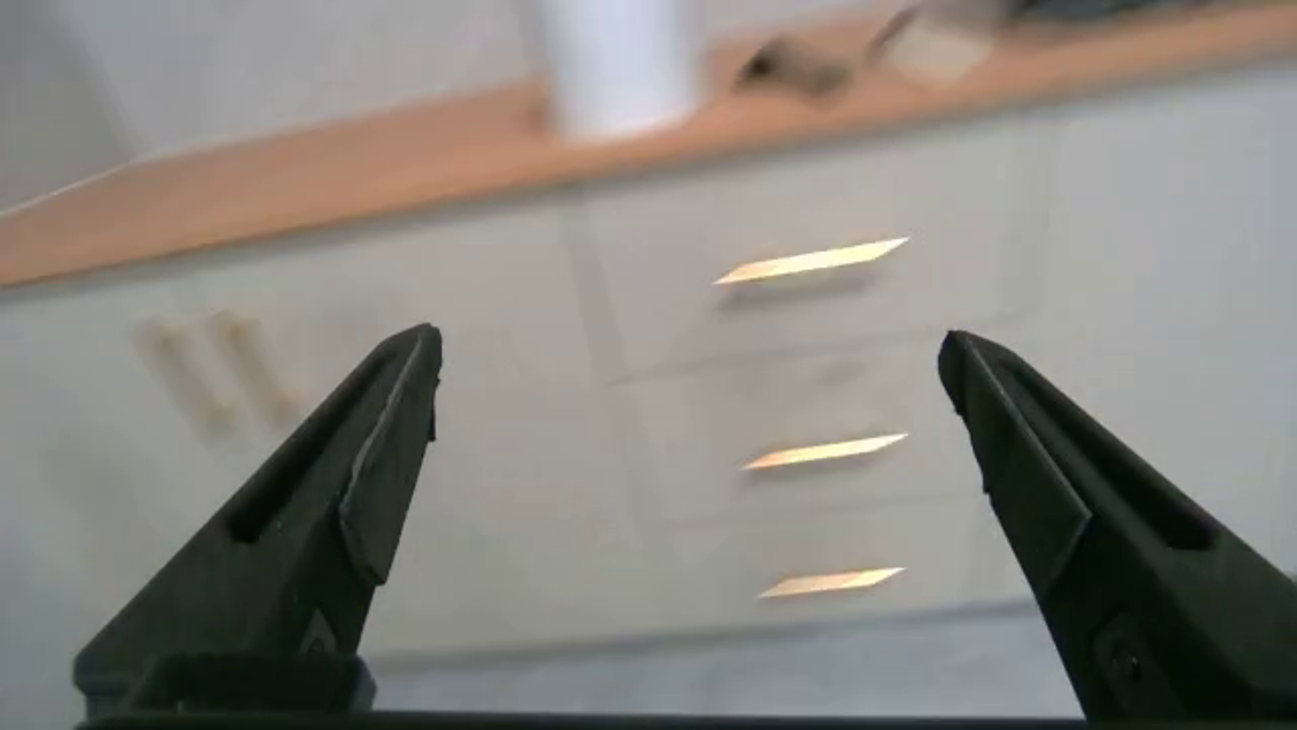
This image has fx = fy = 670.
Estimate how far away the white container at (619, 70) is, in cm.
60.1
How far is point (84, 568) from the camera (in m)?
0.89
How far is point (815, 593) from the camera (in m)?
0.93
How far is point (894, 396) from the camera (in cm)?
74.3
